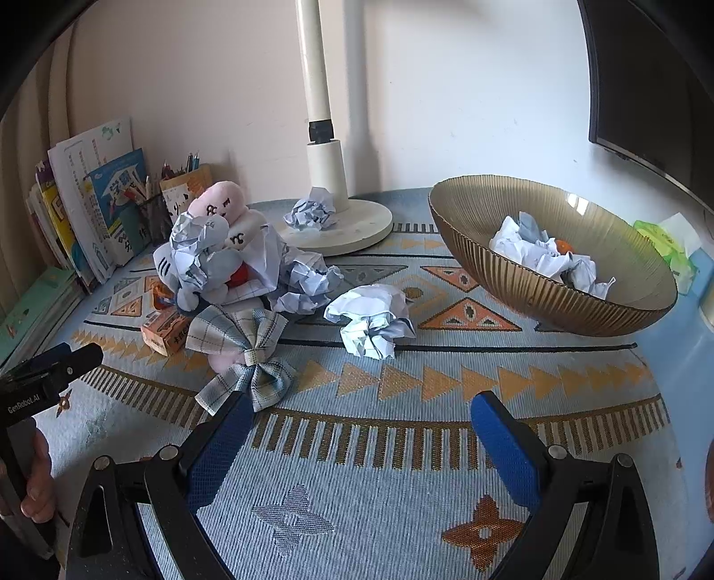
Estimate the real-world distance between the checked fabric bow at (x=243, y=353) and the point at (x=367, y=308). Use millimeters. 86 millimeters.
Give a pixel on a crumpled paper ball, and its distance along the optical axis in millimeters. (x=371, y=319), 171 millimeters
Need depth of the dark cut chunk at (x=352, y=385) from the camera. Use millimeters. Not found.
Let me check the distance from the point at (x=584, y=233) to the bowl at (x=549, y=295). Use millimeters. 219 millimeters.
